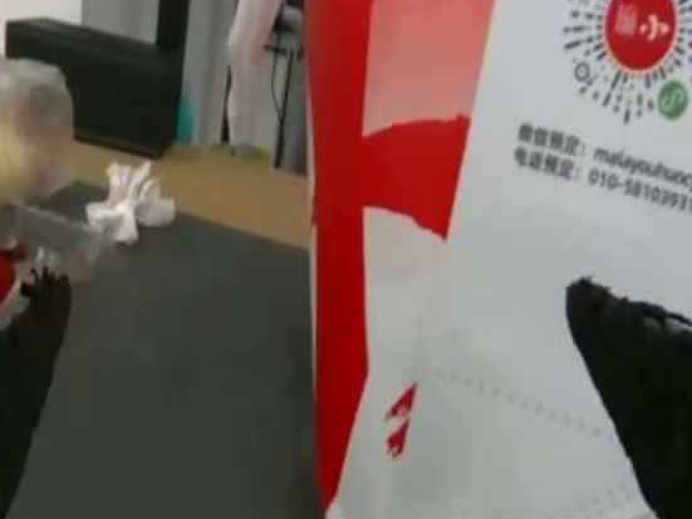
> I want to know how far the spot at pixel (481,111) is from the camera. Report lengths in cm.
20.4
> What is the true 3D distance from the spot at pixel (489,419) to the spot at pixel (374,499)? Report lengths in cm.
4.9
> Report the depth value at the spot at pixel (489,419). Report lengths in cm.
21.6
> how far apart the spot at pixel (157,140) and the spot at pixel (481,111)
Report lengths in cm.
59.4
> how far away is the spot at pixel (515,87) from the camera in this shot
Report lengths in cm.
20.2
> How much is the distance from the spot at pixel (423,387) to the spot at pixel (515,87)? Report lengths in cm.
8.1
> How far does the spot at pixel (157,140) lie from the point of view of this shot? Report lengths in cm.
72.6
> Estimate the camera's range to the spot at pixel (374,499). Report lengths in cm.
23.1
